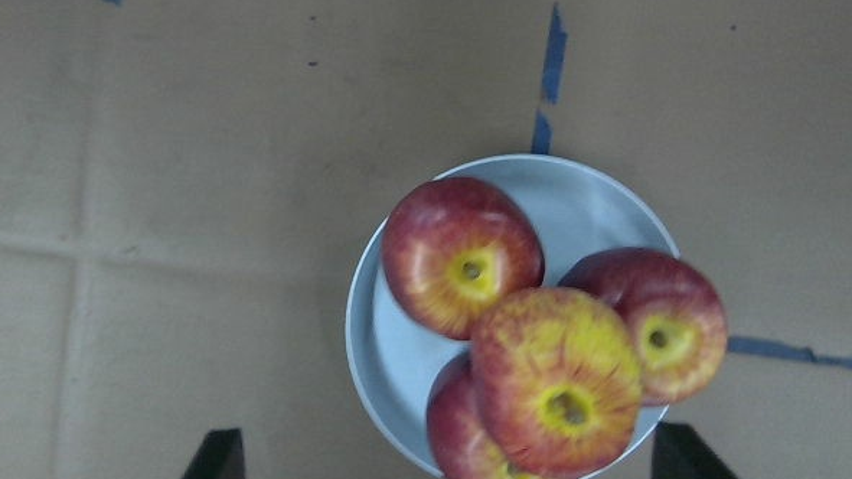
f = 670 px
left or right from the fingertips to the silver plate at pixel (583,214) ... Right.
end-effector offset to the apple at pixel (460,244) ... 0.6 inches to the right; 0.9 inches up; 5.4 inches forward.
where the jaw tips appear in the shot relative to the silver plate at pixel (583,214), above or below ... Below.
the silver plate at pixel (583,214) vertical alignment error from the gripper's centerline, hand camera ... 1.1 inches up.
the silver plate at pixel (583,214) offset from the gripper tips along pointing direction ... 8.1 inches.
